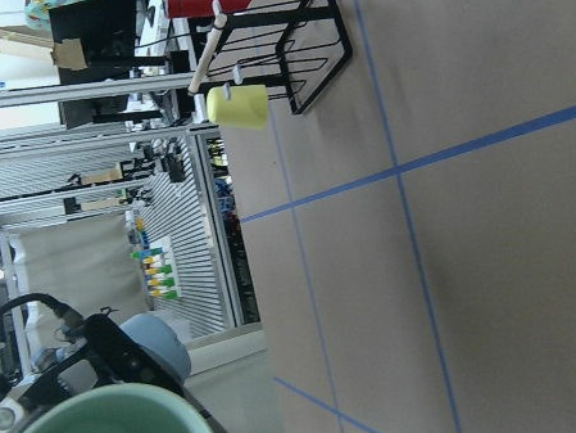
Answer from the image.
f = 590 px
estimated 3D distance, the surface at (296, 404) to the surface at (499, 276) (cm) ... 65.4
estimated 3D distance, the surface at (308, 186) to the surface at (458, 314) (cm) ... 37.6
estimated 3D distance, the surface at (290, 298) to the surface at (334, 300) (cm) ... 18.3
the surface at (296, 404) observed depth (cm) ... 115.6
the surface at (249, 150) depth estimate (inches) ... 47.9
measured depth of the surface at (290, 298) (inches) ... 44.3
